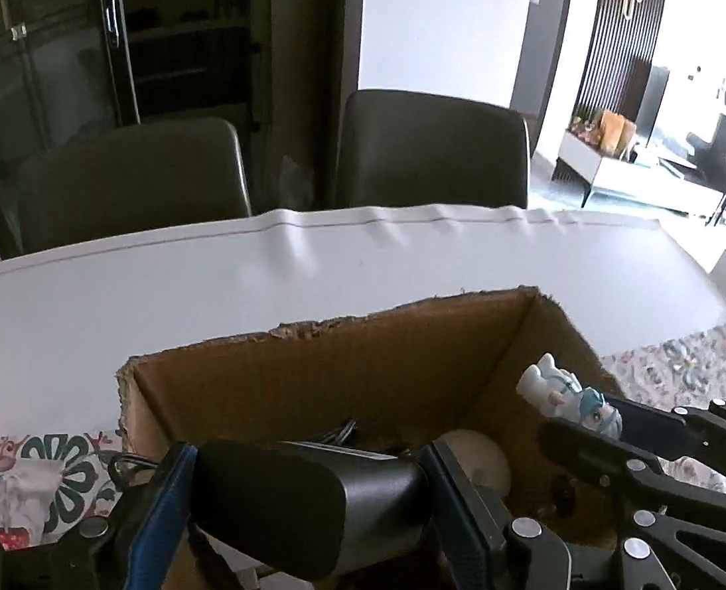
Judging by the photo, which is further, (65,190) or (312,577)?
(65,190)

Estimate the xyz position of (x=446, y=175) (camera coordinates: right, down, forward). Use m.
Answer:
(0.158, -0.224, 0.732)

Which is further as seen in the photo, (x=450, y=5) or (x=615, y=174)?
(x=615, y=174)

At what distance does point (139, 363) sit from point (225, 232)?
13.97 inches

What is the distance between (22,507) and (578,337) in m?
0.381

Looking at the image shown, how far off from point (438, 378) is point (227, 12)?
4.634ft

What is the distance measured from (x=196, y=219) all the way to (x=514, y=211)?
0.474m

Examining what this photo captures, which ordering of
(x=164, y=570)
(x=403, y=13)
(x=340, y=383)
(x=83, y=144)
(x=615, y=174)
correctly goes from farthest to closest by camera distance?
(x=615, y=174), (x=403, y=13), (x=83, y=144), (x=340, y=383), (x=164, y=570)

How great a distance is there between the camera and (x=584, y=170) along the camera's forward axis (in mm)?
2242

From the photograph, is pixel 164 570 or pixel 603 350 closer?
pixel 164 570

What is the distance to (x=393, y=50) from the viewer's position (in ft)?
3.745

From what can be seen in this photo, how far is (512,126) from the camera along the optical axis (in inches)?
28.27

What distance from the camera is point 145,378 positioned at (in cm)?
16.5

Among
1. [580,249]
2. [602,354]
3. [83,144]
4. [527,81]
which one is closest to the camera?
[602,354]

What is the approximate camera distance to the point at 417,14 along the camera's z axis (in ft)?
3.499

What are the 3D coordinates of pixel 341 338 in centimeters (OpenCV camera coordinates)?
(-1.0, 2.1, 19.6)

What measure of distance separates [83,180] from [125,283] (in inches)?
8.10

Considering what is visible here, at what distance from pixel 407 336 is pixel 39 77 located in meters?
1.486

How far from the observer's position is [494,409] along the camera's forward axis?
0.288 metres

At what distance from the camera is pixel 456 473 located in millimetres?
96

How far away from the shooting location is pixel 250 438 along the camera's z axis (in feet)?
0.771

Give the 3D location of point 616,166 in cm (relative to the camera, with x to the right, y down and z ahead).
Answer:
(160.8, -83.9, 212.0)

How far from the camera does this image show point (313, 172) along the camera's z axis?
5.344ft
